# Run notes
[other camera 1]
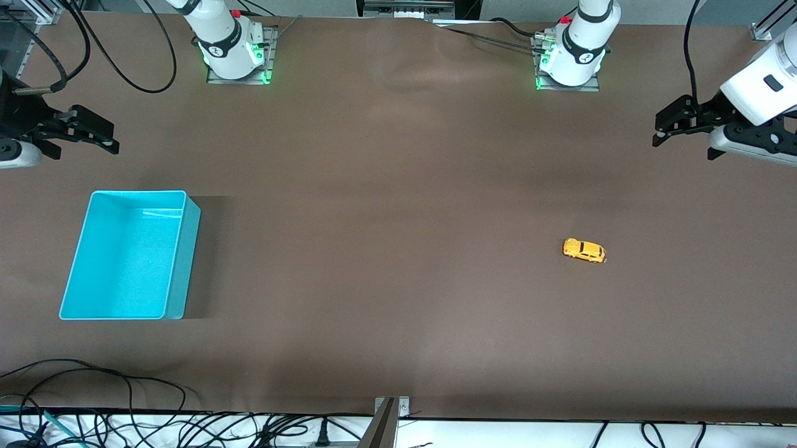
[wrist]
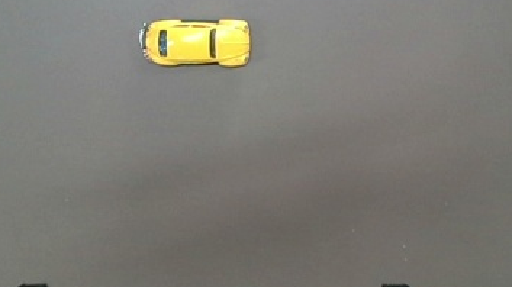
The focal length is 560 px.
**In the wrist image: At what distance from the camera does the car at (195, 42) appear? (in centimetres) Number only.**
56.2

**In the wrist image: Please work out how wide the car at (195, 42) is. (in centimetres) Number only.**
4.4

